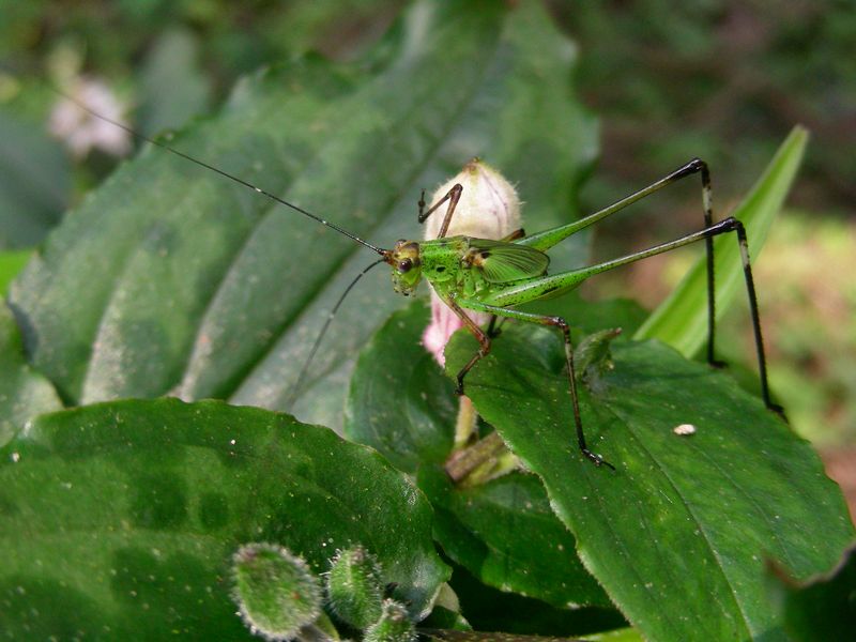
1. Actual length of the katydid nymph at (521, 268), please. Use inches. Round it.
3 inches
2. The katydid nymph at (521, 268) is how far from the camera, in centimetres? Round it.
12 centimetres
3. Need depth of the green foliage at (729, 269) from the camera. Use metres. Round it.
0.12 metres
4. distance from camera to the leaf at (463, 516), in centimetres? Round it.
10 centimetres
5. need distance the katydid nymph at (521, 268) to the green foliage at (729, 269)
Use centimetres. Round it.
2 centimetres
